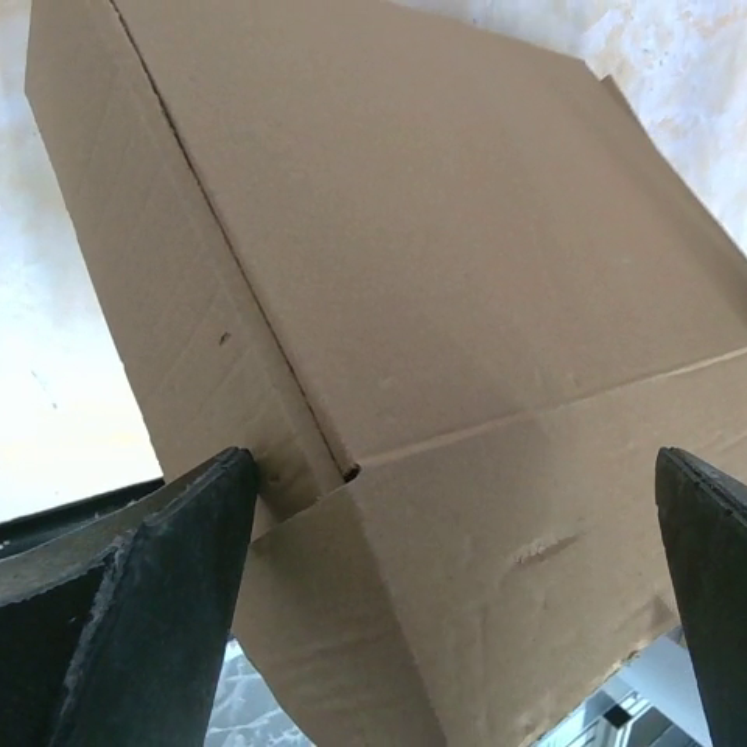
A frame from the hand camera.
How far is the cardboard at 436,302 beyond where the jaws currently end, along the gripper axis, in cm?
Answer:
about 3.9 centimeters
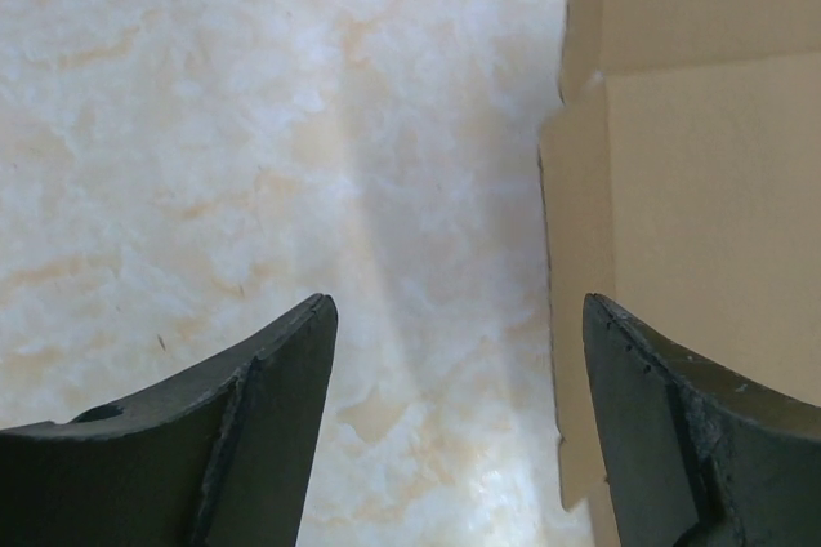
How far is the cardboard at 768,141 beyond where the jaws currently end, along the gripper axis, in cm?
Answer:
about 9.8 centimeters
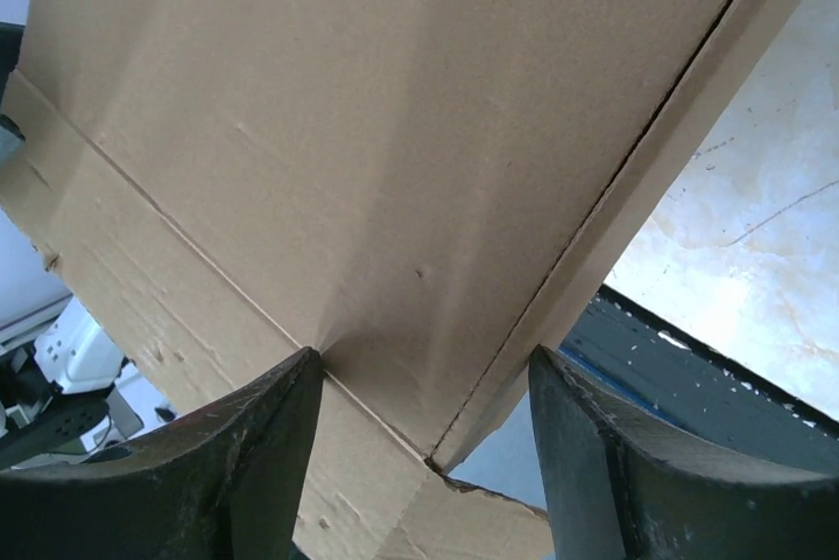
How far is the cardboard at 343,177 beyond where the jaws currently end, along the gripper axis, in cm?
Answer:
about 2.8 centimeters
